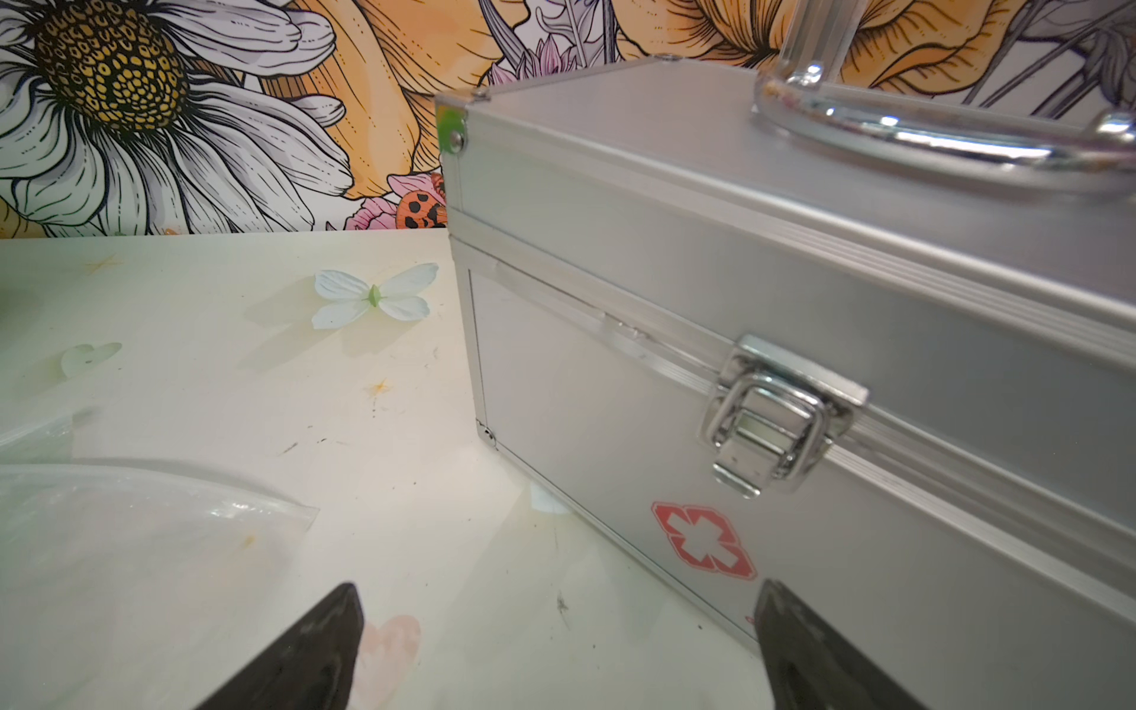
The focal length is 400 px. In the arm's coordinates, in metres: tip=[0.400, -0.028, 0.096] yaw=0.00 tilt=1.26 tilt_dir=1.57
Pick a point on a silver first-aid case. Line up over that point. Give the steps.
Silver first-aid case: pixel (802, 351)
Spot straight below the gripper: (555, 683)
Error right in the picture: about 0.055 m
Error up in the picture: about 0.037 m
Picture right, in the arm's axes = (cos(yaw), sin(yaw)) = (cos(0.00), sin(0.00)) = (1.000, 0.000)
Picture up, in the arm's axes = (-sin(yaw), cos(yaw)) = (0.000, 1.000)
Move = error right * picture right + error up * picture up = 0.055 * (1.000, 0.000) + 0.037 * (0.000, 1.000) = (0.055, 0.037) m
New position = tip + move = (0.400, -0.028) + (0.055, 0.037) = (0.455, 0.009) m
Distance to move = sqrt(0.055^2 + 0.037^2) = 0.066 m
Lined up to begin with (within 0.02 m)? 0.066 >= 0.02, so no
